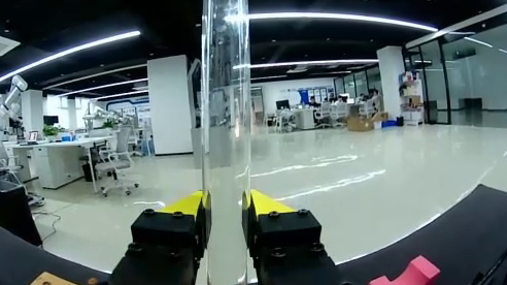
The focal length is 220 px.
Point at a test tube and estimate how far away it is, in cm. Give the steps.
Pixel: (227, 54)
Opposite edges: (203, 151), (249, 151)
Size in the image = 249 − 203 = 46 px
Actual size ≈ 2.0 cm
Distance = focal length × actual size ÷ size in the image = 220 × 2.0 ÷ 46 = 9.6 cm
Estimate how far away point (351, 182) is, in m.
2.252
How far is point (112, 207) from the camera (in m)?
2.102
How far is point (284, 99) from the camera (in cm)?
557.9
